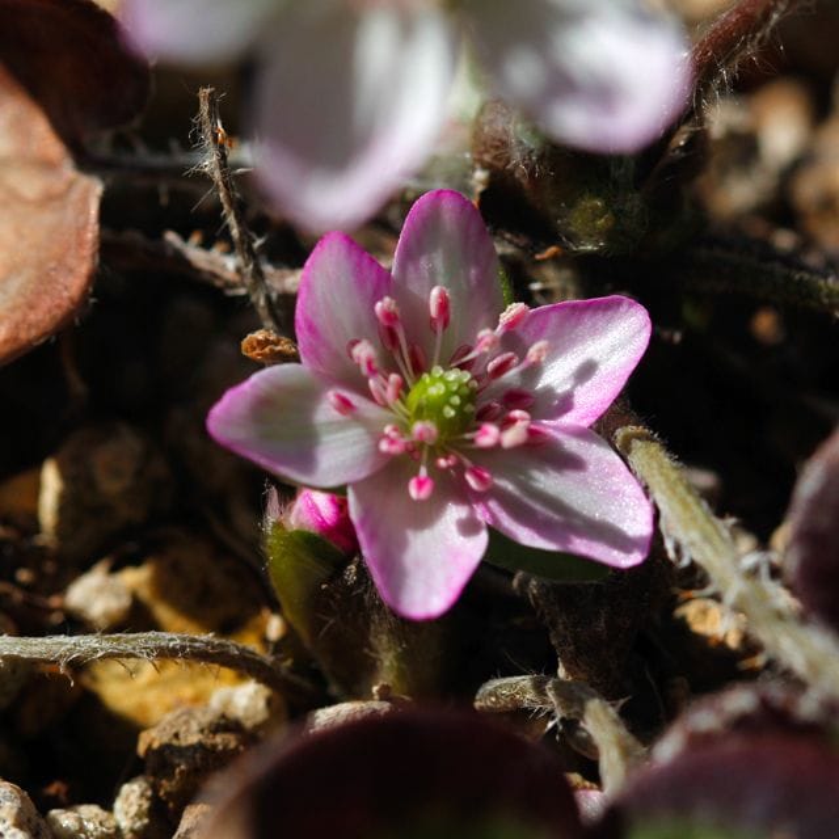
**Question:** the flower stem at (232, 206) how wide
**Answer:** 0.1 centimetres.

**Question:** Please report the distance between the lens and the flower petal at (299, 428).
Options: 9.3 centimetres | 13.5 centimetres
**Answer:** 9.3 centimetres

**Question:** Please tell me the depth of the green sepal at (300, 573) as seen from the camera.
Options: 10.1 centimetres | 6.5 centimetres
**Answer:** 10.1 centimetres

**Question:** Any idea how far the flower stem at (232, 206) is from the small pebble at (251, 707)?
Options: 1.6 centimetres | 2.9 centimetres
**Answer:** 2.9 centimetres

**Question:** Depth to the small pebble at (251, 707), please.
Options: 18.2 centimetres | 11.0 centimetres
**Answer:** 11.0 centimetres

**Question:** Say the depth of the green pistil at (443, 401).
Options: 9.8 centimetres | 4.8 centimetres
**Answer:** 9.8 centimetres

